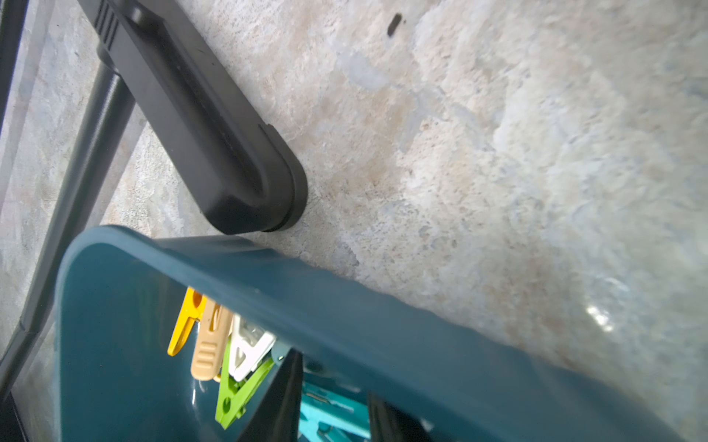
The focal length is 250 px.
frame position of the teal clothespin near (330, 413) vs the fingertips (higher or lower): Lower.
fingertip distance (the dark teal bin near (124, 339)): 128 mm.
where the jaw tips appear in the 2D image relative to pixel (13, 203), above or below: Below.
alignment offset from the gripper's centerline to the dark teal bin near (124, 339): 120 mm left and 29 mm down.
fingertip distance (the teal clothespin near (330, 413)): 33 mm.
